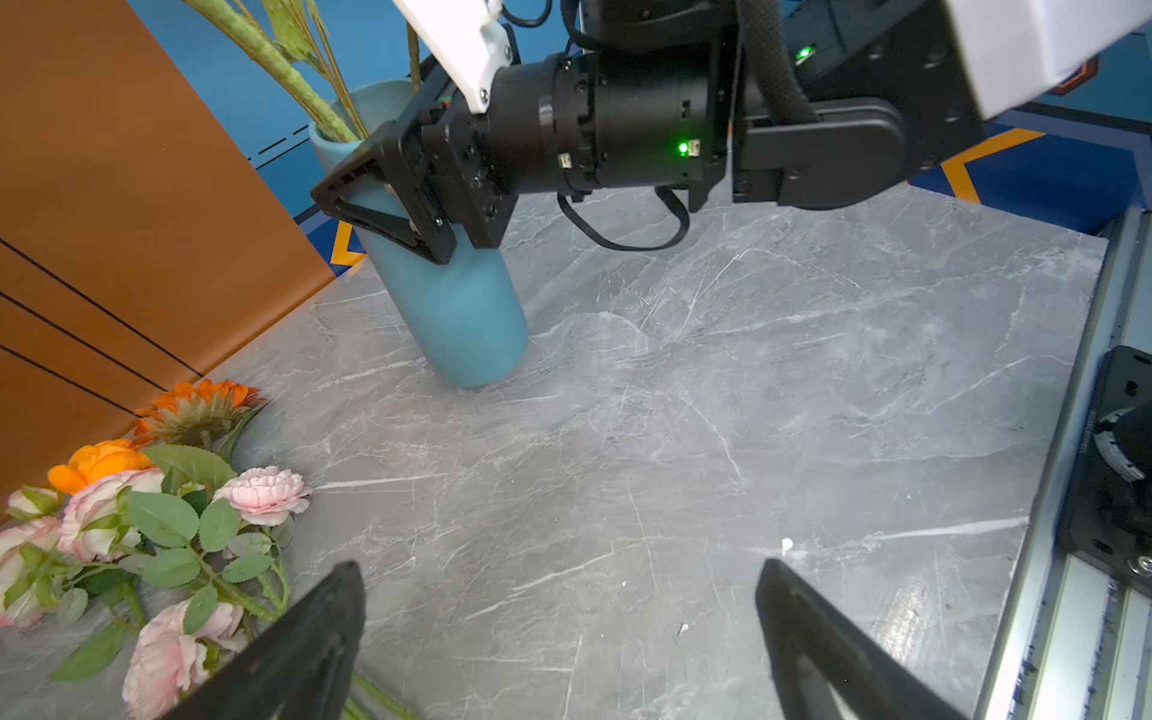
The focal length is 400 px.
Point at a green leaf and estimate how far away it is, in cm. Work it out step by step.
Position in the image: (165, 518)
Edges: (155, 541), (166, 495)
Apparent span = sqrt((166 - 155)^2 + (541 - 495)^2) = 47 px
Actual span ≈ 3.5 cm
Distance = focal length * actual span / apparent span = 400 * 3.5 / 47 = 29.8 cm
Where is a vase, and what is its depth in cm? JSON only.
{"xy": [458, 303], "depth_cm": 30.0}
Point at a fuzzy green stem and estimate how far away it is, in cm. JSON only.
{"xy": [246, 33], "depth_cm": 17.8}
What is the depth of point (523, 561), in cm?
33.0
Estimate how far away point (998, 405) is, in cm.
34.4
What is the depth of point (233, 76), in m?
0.419
